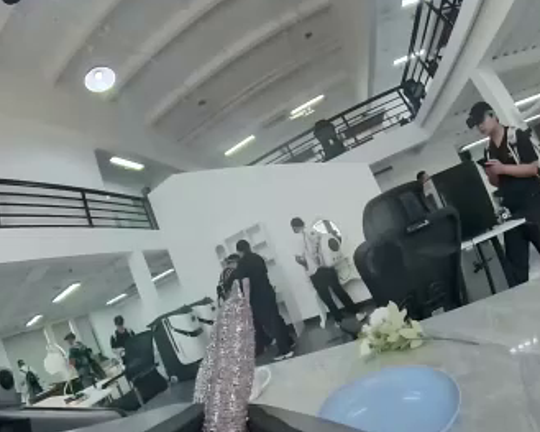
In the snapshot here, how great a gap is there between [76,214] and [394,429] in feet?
14.831

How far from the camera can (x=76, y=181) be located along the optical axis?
3633 mm

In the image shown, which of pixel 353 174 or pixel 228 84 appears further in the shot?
pixel 228 84

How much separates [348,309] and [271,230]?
1729 mm

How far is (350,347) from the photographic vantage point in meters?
0.722

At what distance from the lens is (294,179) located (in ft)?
13.957

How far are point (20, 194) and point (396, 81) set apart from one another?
23.173ft

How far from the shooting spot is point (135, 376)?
1.796 meters

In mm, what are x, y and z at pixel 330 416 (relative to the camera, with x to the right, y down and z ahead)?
(133, 367, 375)

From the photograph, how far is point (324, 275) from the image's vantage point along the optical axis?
3.601 m

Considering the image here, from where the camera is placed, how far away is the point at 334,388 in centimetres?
50.6

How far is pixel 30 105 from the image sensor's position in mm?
3225

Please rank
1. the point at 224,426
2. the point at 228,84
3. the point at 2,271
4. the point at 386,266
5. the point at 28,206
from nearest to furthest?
1. the point at 224,426
2. the point at 386,266
3. the point at 2,271
4. the point at 28,206
5. the point at 228,84

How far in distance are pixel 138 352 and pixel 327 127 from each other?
548.2 cm

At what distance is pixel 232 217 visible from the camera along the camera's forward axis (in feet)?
14.332

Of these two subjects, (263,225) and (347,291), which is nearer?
(347,291)

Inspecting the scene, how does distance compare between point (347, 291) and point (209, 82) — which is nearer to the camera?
point (347, 291)

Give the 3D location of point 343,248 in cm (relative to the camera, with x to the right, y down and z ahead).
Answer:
(113.8, 47.1, 382.5)

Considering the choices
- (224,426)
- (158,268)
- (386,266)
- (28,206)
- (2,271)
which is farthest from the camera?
(158,268)

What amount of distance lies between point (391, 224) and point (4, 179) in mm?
4406

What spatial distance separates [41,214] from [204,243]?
2732 mm

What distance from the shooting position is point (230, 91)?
550.4cm

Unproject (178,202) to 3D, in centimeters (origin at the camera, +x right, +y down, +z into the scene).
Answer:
(-177.7, -30.8, 474.6)
